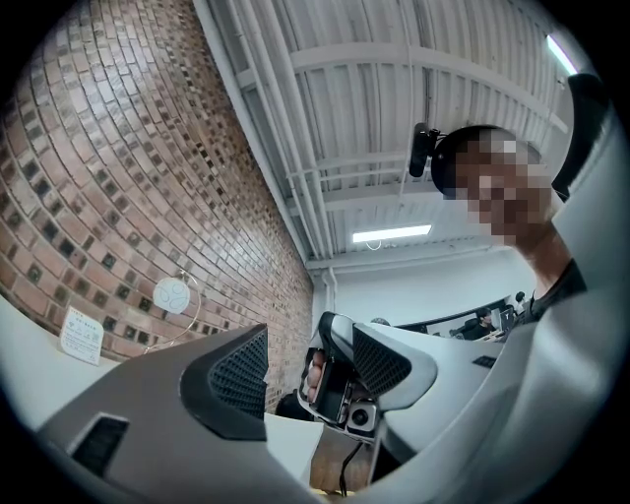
The picture puts point [299, 315] at a depth of 7 ft.
For point [319, 207] versus point [188, 247], the deeper object is point [319, 207].
The camera's distance to point [282, 268] comes out to 6 ft.
Depth comparison of point [374, 155] and point [421, 184]: the farther is point [421, 184].
In camera coordinates, point [302, 279] has a depth of 8 ft.
